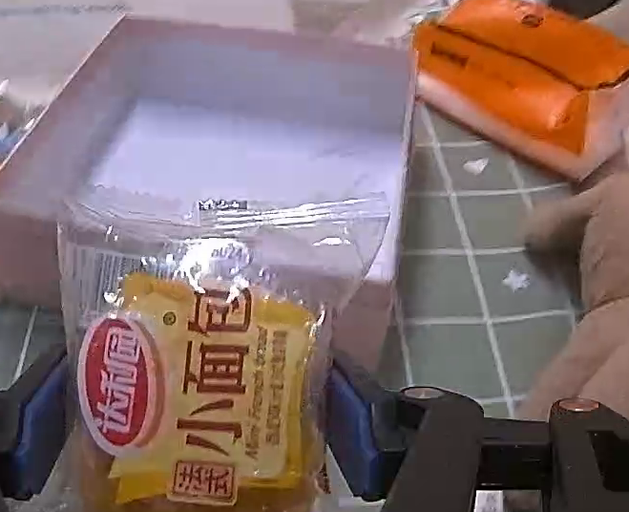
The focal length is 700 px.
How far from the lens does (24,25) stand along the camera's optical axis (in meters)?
0.483

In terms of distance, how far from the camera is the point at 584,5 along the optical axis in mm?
1881

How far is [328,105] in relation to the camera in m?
0.459

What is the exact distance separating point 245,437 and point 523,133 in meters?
0.383

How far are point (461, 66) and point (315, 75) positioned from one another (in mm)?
108

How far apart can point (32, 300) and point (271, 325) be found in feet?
0.903

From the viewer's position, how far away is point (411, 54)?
42.8cm

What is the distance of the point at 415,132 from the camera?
1.590 feet

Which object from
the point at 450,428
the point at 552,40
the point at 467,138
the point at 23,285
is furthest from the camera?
the point at 467,138

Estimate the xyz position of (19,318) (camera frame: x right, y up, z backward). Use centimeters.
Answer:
(-15.2, -3.5, -34.9)

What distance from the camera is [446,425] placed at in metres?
0.091

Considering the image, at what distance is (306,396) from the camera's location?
114 millimetres

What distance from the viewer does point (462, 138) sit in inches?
19.00

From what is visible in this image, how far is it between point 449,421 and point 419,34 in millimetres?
424

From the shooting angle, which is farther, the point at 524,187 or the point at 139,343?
the point at 524,187

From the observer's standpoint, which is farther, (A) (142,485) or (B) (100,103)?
(B) (100,103)

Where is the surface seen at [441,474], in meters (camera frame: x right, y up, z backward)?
(0.015, -0.025, -0.078)

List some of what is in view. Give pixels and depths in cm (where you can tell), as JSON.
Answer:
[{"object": "clear bread packet", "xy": [196, 367]}, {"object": "open white box", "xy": [242, 139], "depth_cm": 46.2}]
